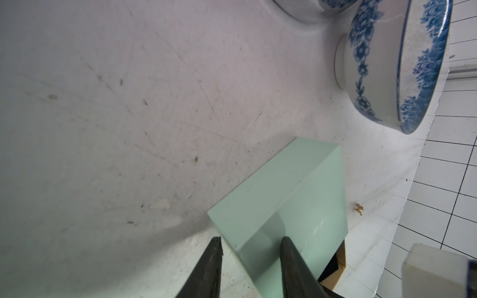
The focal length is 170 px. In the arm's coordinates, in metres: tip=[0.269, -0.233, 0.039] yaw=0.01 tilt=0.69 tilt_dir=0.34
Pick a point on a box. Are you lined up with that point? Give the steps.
Box: pixel (289, 201)
Where the gripper would land if lowered straight down: (243, 242)
Error right in the image ≈ 0.020 m
Error up in the image ≈ 0.025 m
Image right, in the arm's axes = (cos(yaw), sin(yaw)) = (cos(0.01), sin(0.01)) = (1.000, 0.010)
Image up, in the arm's axes = (-sin(yaw), cos(yaw)) = (-0.010, 1.000)
Move = error right × image right + error up × image up = 0.020 × (1.000, 0.010) + 0.025 × (-0.010, 1.000) = (0.020, 0.025) m
New position = tip + move = (0.269, -0.233) + (0.020, 0.025) = (0.289, -0.208) m
Distance to move = √(0.020² + 0.025²) = 0.032 m
Lined up (within 0.02 m)? 0.032 ≥ 0.02, so no
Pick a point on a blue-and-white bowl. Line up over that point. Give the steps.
Blue-and-white bowl: pixel (390, 52)
Where the gripper would land if lowered straight down: (243, 242)
Error right in the image ≈ 0.082 m
Error up in the image ≈ 0.098 m
Image right, in the arm's axes = (cos(yaw), sin(yaw)) = (cos(0.01), sin(0.01)) = (1.000, 0.010)
Image up, in the arm's axes = (-sin(yaw), cos(yaw)) = (-0.010, 1.000)
Move = error right × image right + error up × image up = 0.082 × (1.000, 0.010) + 0.098 × (-0.010, 1.000) = (0.081, 0.099) m
New position = tip + move = (0.269, -0.233) + (0.081, 0.099) = (0.350, -0.134) m
Distance to move = √(0.081² + 0.099²) = 0.128 m
Lined up to begin with (within 0.02 m)? 0.128 ≥ 0.02, so no
